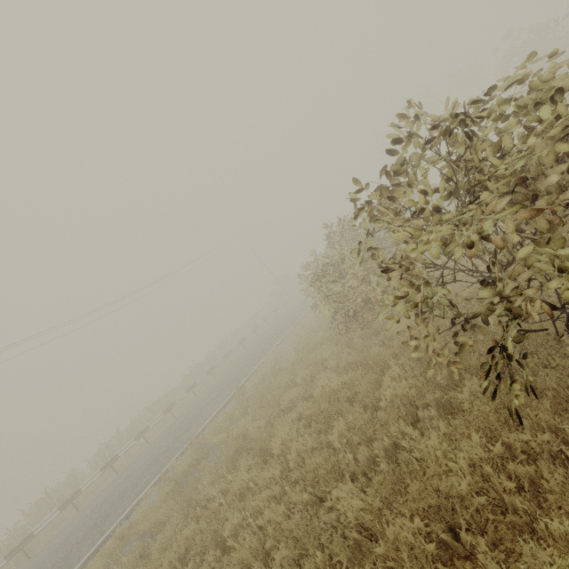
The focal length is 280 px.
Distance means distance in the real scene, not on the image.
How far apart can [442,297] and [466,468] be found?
1.86 metres

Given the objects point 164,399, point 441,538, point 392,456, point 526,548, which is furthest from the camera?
point 164,399

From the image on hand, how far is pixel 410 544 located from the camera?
280 cm

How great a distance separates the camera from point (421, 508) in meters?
2.97

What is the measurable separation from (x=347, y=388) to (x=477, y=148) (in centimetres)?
565

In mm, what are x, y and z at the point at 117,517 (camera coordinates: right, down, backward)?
(-5402, 7562, -9219)

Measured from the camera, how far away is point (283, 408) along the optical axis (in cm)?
774

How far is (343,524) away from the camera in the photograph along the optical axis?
3908 millimetres

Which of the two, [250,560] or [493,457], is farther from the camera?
[250,560]

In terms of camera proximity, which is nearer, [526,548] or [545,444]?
[526,548]

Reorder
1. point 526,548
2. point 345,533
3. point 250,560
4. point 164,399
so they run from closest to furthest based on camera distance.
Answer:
point 526,548 → point 345,533 → point 250,560 → point 164,399

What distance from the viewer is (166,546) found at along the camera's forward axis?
5922 mm

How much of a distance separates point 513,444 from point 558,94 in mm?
3431

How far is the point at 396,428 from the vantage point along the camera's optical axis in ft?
14.3

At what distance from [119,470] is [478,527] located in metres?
18.8

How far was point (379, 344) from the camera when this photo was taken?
25.1ft

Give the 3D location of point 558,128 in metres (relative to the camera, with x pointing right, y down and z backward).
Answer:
(2.32, -1.32, -2.41)

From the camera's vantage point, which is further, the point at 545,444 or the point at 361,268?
the point at 361,268

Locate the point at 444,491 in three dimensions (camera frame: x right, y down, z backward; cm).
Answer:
(163, 210, -288)

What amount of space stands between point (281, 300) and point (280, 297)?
0.53 m
